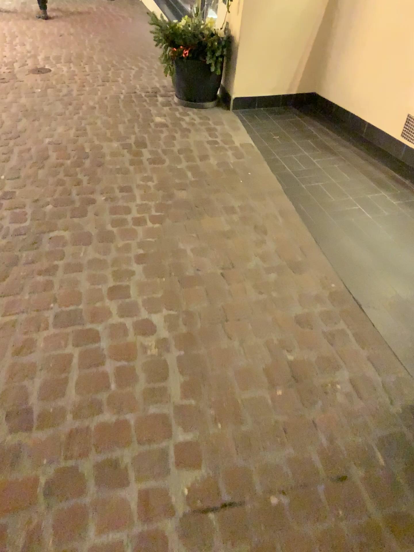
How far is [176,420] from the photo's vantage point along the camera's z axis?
1.40 meters

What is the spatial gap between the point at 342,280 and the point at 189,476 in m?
1.11

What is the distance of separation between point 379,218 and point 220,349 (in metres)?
1.28

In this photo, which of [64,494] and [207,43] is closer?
[64,494]

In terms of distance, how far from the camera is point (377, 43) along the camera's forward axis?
298 cm

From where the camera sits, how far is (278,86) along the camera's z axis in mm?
3635

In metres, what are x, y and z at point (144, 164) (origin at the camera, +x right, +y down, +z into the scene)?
(-0.38, -0.65, 2.80)

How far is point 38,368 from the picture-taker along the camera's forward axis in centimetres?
153

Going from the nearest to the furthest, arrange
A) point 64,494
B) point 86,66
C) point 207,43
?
point 64,494
point 207,43
point 86,66

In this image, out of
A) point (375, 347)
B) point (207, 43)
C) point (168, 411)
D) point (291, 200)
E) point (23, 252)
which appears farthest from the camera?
point (207, 43)

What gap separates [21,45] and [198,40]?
8.23 ft

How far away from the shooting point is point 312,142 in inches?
126

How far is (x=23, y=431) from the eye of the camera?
134 cm

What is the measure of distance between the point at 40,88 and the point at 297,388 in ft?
11.2

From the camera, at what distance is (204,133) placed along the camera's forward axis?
3.25 m

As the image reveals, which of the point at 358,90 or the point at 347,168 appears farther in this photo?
the point at 358,90

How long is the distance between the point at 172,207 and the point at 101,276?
2.17 feet

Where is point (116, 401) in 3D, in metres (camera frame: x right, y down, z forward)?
(-0.28, 0.41, 1.44)

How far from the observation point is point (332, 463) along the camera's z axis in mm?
1321

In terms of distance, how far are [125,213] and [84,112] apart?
1.51m

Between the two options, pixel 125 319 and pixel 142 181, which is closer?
pixel 125 319

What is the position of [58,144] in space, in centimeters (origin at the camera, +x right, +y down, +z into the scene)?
(-95, -80, 294)

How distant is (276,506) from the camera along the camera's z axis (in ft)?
3.98
